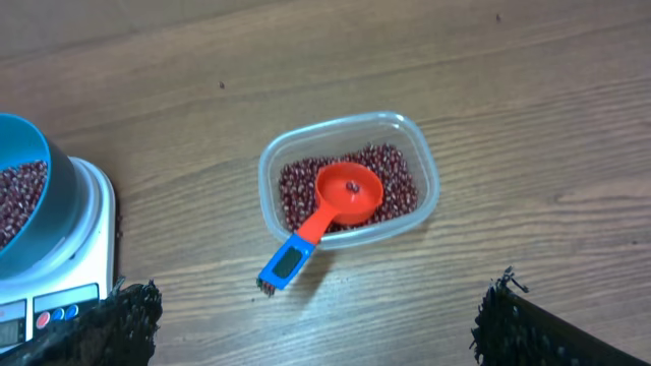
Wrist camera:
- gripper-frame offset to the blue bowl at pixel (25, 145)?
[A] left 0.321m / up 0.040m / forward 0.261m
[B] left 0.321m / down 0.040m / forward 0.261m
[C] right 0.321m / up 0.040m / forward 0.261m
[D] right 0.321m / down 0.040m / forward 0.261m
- [B]
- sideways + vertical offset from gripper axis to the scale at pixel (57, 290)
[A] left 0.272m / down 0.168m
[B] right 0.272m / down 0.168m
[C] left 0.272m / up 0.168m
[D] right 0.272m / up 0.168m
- [A]
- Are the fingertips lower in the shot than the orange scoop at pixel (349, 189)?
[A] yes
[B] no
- [A]
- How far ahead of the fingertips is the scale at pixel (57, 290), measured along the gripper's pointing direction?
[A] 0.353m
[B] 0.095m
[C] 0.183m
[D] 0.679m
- [C]
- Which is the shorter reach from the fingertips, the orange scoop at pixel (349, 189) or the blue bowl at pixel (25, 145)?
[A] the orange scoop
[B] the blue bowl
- [A]
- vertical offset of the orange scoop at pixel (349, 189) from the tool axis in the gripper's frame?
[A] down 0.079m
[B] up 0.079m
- [A]
